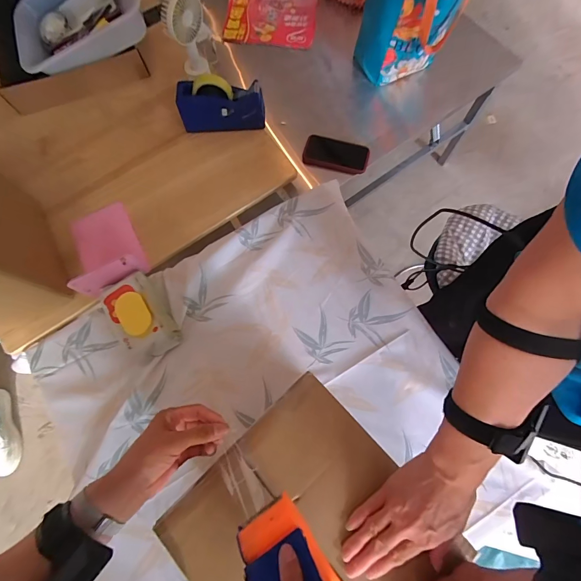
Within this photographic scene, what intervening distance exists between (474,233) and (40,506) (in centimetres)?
148.4

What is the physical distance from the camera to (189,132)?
839 mm

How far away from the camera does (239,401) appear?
678 mm

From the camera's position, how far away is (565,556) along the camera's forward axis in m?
0.29

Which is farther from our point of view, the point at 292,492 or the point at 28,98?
the point at 28,98

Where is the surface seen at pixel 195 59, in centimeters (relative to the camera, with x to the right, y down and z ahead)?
(-23.6, -57.4, 84.4)

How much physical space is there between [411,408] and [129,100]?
3.340ft

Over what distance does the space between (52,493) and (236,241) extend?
1.03 metres

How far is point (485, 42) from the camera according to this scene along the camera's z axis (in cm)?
92.2

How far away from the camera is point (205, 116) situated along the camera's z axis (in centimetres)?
80.3

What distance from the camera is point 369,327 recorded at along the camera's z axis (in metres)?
0.71

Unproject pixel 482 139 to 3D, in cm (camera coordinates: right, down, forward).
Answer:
(76.4, -59.8, 135.0)

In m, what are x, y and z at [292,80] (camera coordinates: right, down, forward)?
(0.006, -0.583, 0.945)

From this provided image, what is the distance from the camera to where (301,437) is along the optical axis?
0.41 m

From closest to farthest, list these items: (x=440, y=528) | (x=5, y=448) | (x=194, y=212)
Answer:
(x=440, y=528) → (x=194, y=212) → (x=5, y=448)

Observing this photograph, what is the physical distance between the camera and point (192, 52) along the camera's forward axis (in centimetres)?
83.1

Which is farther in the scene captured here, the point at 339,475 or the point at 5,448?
the point at 5,448

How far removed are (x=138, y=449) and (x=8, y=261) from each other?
1.424 ft

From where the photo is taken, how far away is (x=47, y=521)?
0.35 meters

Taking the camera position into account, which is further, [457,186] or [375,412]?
[457,186]

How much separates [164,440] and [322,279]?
455 millimetres

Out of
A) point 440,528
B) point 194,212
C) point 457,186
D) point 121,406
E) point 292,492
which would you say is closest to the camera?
point 440,528

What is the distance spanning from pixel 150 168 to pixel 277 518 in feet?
2.55
